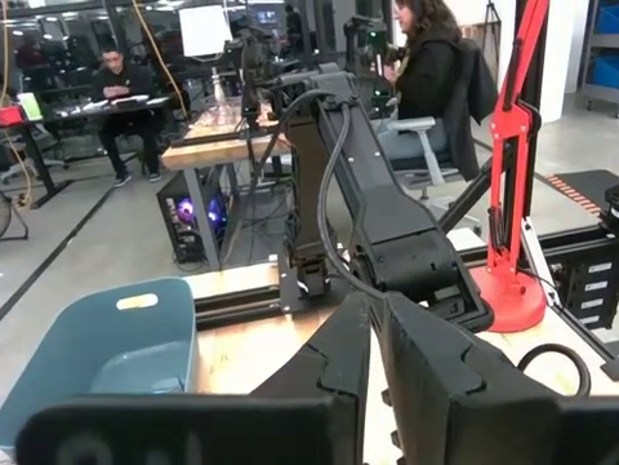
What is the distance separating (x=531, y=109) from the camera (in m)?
0.52

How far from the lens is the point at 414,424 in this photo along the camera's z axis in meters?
0.08

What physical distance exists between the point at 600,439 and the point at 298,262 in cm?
65.2

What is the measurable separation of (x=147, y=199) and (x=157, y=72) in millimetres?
1246

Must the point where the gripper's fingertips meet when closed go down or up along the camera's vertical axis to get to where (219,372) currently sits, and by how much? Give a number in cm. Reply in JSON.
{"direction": "down", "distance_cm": 18.8}

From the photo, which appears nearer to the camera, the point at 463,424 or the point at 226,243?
the point at 463,424

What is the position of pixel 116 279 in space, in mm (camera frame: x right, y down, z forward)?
(-1201, 295, 2692)

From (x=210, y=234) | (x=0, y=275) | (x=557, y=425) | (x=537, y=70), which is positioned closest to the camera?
(x=557, y=425)

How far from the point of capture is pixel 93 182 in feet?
15.22

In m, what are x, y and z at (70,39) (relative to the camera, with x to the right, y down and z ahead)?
(-2.359, -1.908, 4.289)

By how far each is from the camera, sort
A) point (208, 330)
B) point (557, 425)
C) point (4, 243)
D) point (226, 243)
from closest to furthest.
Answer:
point (557, 425)
point (208, 330)
point (226, 243)
point (4, 243)

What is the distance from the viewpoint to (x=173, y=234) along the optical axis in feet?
8.46

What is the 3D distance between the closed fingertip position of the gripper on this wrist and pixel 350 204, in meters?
0.23

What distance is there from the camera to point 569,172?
10.303 ft

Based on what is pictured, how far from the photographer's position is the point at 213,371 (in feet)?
2.07

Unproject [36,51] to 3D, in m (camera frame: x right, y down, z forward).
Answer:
(-2.683, -1.789, 4.300)

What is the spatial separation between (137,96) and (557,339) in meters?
4.10

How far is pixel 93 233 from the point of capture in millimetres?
3415

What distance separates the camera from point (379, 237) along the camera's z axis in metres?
0.31

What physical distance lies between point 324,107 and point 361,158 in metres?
0.07

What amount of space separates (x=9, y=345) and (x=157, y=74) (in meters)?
2.82

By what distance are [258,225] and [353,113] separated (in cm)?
229.7

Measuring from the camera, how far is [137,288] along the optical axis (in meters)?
0.66

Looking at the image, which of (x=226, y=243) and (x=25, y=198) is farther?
(x=25, y=198)

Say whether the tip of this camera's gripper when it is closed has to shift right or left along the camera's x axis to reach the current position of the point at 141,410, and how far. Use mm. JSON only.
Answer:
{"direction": "left", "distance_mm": 32}

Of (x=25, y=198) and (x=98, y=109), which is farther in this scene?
(x=25, y=198)

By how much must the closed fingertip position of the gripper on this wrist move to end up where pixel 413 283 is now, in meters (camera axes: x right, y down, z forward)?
(0.056, 0.016, 0.183)
